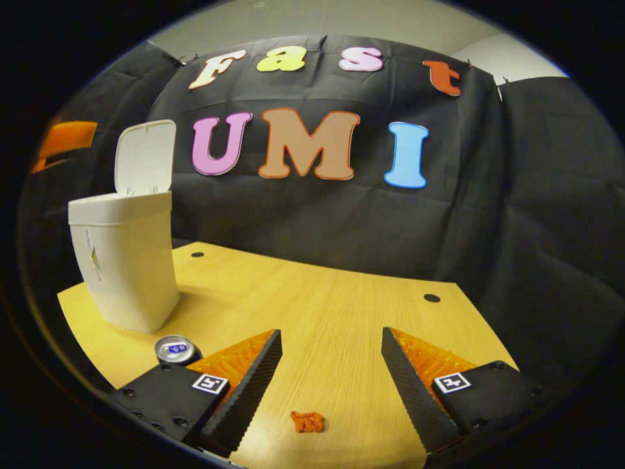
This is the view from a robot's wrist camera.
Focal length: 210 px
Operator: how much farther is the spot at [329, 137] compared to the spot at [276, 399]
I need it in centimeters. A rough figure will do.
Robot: 52
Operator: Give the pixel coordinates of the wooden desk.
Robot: [319, 307]
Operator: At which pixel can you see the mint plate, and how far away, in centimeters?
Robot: no mint plate visible
